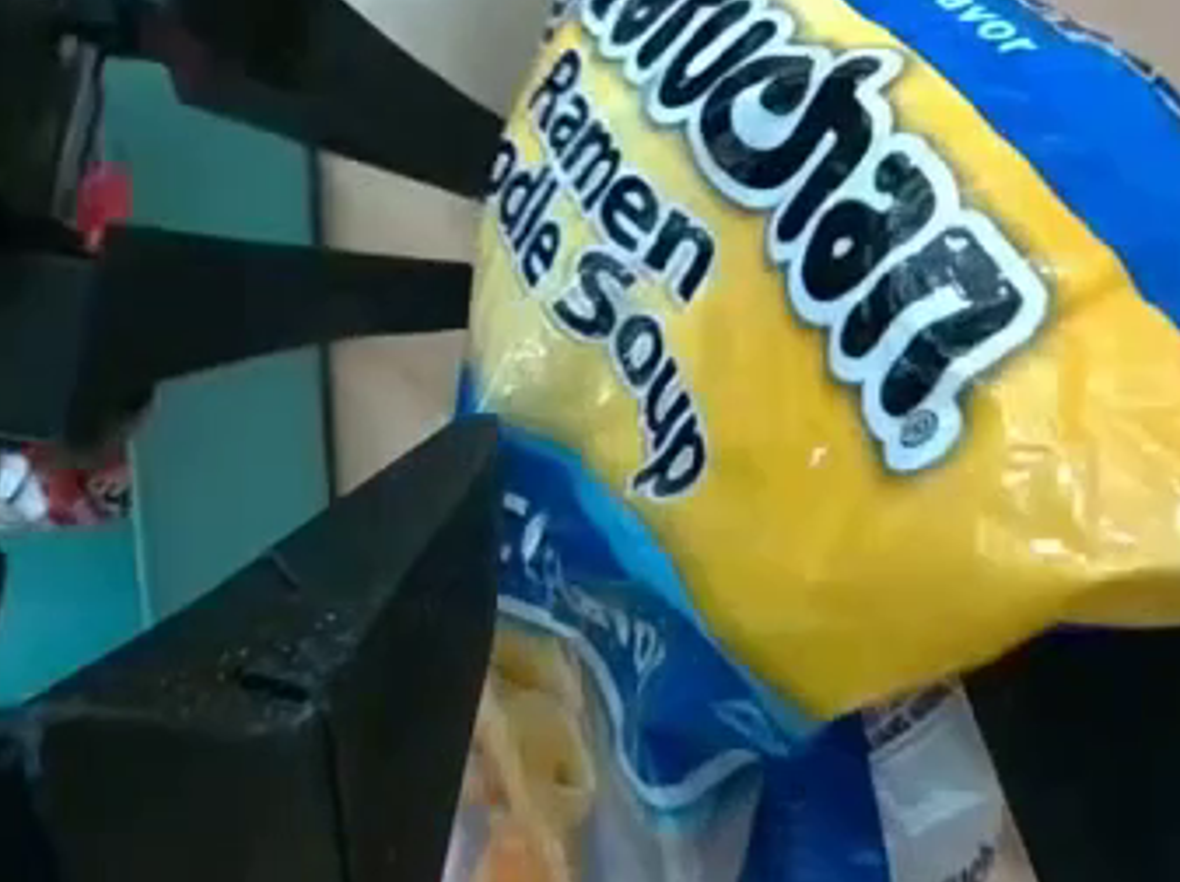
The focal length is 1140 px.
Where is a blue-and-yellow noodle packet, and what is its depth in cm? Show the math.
Pixel: (922, 334)
Edges: (705, 624), (1174, 94)
Size in the image = √((1174 − 705)² + (624 − 94)²) = 708 px
Real size ≈ 5.1 cm
Depth = focal length × real size ÷ size in the image = 1140 × 5.1 ÷ 708 = 8.2 cm
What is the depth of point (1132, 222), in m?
0.07
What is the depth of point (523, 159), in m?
0.11
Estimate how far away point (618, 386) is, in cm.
9.6
